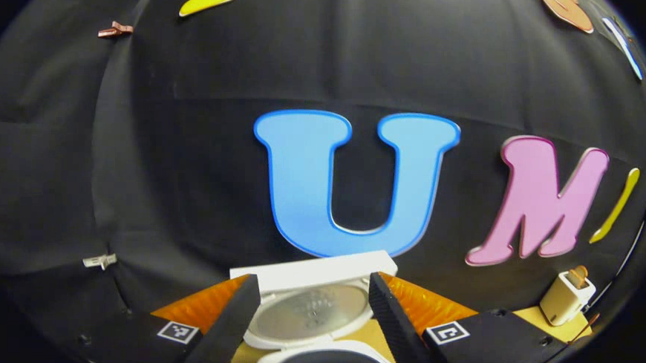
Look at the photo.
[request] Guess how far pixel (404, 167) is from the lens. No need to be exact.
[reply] ~35cm
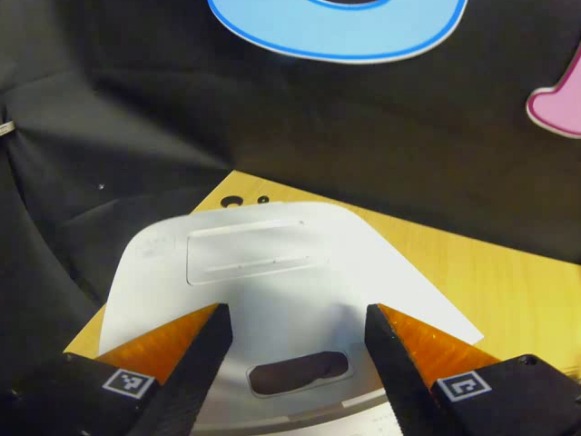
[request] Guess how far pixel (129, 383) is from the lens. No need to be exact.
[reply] ~7cm
